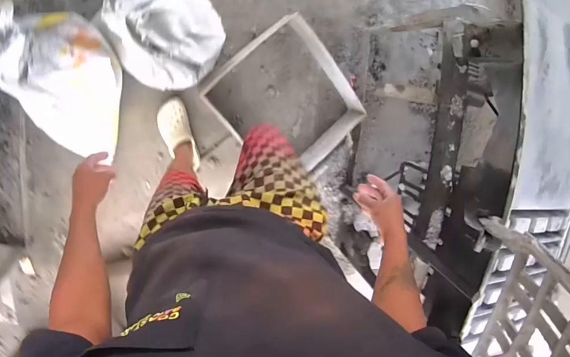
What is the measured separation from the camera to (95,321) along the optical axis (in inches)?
14.33

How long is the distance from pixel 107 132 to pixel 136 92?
0.172 metres

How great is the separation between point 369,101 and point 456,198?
23.92 inches

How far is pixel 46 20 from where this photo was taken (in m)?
0.727

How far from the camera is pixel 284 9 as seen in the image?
1238 millimetres

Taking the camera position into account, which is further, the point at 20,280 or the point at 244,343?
the point at 20,280

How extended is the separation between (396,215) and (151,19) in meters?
0.835

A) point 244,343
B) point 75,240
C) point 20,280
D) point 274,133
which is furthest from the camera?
point 20,280

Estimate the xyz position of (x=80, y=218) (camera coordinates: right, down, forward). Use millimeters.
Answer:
(-320, 64, 496)

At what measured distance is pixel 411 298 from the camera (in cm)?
47.0

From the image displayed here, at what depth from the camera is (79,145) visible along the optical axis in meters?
1.049

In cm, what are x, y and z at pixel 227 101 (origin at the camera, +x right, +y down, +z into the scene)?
(-20.5, -28.2, 127.8)

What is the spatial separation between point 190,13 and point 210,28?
0.084 metres

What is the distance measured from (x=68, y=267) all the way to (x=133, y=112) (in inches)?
33.20

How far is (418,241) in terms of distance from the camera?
102.2 centimetres

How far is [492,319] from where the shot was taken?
0.649 m

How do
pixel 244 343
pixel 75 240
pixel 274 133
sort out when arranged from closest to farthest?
1. pixel 244 343
2. pixel 75 240
3. pixel 274 133

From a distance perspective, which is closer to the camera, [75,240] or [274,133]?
[75,240]

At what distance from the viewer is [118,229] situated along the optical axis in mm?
1243

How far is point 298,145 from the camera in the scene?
1.407m

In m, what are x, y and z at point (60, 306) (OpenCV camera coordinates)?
(-0.271, 0.161, 0.359)

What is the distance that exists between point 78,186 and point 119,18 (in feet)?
1.733
